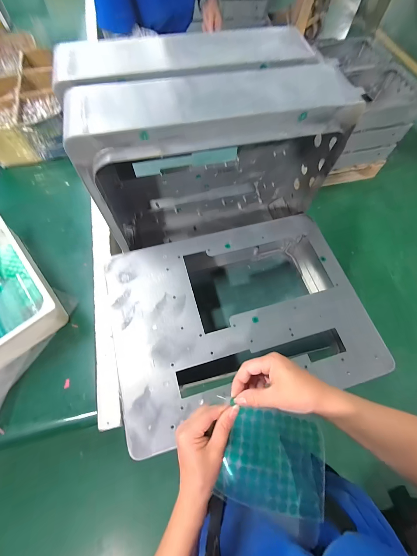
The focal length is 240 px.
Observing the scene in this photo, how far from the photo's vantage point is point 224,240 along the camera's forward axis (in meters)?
0.508

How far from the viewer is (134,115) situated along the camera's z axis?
1.110 ft

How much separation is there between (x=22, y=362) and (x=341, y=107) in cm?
77.5

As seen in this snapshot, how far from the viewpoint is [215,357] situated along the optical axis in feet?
1.338

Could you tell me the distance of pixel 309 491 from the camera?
0.293m

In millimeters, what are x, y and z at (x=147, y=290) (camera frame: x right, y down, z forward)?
(-114, 23, 451)

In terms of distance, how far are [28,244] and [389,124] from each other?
6.459ft

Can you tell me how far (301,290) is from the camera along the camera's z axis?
23.21 inches

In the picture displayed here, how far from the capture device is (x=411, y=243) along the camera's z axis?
5.121 feet

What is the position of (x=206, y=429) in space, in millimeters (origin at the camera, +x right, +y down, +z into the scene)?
(-3, 181, 288)

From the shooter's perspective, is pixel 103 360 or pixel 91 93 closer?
pixel 91 93

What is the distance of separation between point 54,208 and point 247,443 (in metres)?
0.750

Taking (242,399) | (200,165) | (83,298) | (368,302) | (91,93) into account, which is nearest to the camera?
(242,399)

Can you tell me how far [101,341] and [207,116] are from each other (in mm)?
487

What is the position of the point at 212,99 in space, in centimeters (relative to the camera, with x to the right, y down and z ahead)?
(0.6, -26.7, 36.0)

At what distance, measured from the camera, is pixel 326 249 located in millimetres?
506

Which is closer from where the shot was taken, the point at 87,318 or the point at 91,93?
the point at 91,93

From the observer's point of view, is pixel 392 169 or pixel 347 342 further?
pixel 392 169

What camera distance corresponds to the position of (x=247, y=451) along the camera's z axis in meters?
0.300

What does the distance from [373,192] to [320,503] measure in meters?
1.944

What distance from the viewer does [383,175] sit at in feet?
5.509

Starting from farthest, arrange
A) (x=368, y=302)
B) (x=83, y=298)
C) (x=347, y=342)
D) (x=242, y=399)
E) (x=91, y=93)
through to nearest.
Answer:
(x=368, y=302) → (x=83, y=298) → (x=347, y=342) → (x=91, y=93) → (x=242, y=399)

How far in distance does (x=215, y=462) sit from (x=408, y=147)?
212.9 cm
